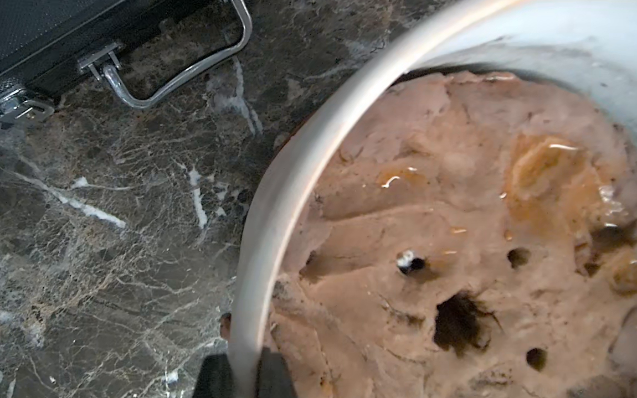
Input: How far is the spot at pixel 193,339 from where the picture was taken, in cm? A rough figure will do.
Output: Approx. 25 cm
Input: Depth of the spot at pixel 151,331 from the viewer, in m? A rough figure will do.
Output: Approx. 0.25 m
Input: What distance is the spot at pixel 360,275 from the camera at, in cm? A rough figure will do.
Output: Approx. 13 cm
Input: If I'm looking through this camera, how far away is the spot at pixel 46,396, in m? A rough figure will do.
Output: Approx. 0.23 m
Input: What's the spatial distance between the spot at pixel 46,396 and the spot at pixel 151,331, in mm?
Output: Approx. 80 mm
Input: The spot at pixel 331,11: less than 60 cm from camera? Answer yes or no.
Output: Yes
